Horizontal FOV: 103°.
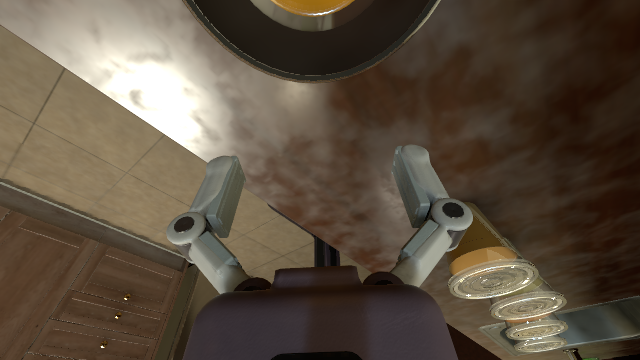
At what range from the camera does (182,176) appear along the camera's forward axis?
4.653 ft

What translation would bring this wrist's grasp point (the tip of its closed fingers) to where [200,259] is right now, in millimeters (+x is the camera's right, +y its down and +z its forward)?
(-37, 34, -37)

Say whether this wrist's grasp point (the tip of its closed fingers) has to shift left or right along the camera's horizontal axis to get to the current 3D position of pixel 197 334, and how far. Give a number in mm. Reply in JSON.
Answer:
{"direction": "left", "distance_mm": 24}

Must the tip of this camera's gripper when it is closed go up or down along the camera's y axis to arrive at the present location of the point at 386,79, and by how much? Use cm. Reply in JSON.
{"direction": "up", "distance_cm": 8.5}

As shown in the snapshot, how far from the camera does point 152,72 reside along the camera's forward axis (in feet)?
0.75

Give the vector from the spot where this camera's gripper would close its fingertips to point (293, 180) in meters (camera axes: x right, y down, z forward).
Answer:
(-0.033, 0.009, 0.209)

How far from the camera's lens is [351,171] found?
0.32 metres

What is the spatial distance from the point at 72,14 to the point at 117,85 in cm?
5.6

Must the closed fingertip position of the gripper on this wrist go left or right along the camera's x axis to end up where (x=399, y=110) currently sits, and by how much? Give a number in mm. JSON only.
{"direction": "right", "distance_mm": 82}

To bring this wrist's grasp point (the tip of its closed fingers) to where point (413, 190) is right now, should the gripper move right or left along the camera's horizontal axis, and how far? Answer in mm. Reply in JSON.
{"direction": "right", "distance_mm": 36}

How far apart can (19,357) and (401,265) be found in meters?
1.93

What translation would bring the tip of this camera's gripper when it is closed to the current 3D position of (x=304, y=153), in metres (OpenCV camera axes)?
(-0.017, -0.023, 0.178)

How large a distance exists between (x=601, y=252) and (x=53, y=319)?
2135mm

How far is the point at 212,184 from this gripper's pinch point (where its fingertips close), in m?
0.05

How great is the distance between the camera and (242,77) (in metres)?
0.23

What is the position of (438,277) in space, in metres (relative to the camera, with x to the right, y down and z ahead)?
(0.253, 0.208, 0.547)

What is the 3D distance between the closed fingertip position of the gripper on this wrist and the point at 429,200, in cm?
5.1

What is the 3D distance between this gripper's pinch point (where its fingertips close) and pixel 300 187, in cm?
22.1

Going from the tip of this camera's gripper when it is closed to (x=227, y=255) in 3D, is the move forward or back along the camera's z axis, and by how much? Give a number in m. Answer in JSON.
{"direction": "back", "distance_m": 0.040}

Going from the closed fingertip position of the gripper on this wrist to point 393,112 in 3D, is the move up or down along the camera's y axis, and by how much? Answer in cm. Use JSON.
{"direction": "up", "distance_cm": 6.1}
